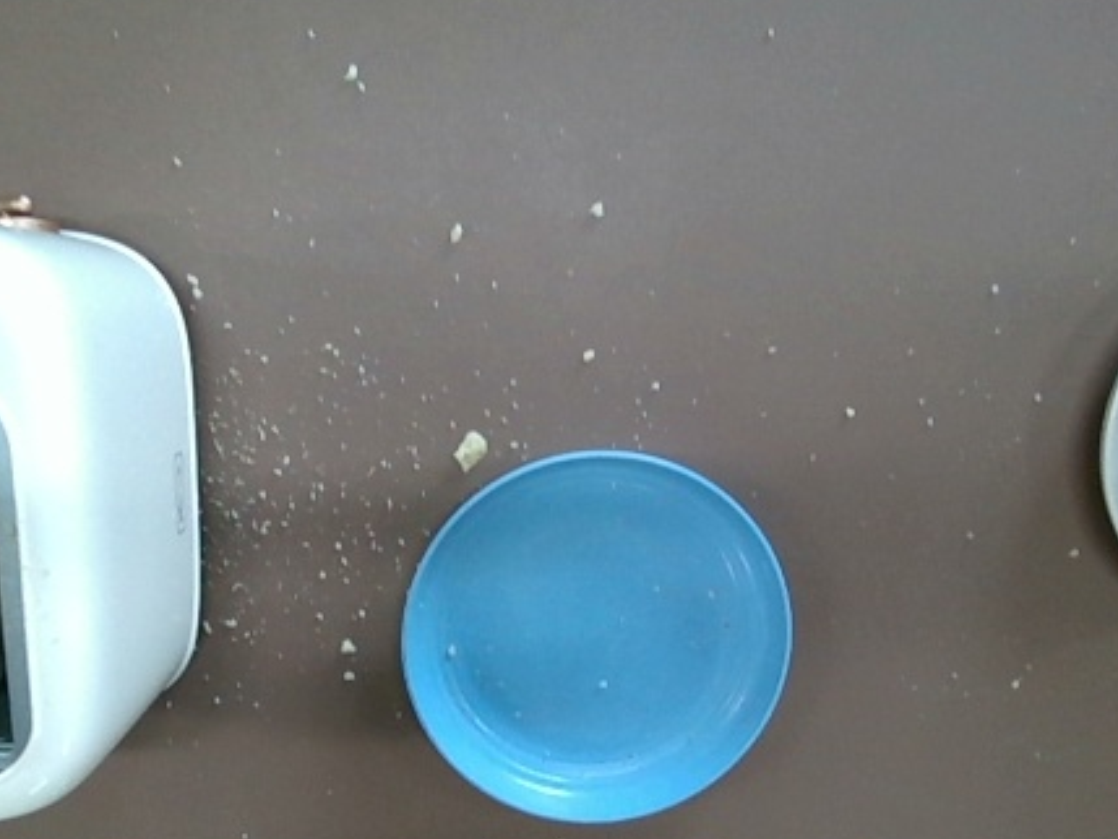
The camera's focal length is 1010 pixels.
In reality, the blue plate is 8 inches wide.
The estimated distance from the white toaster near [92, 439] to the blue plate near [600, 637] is 11 inches.
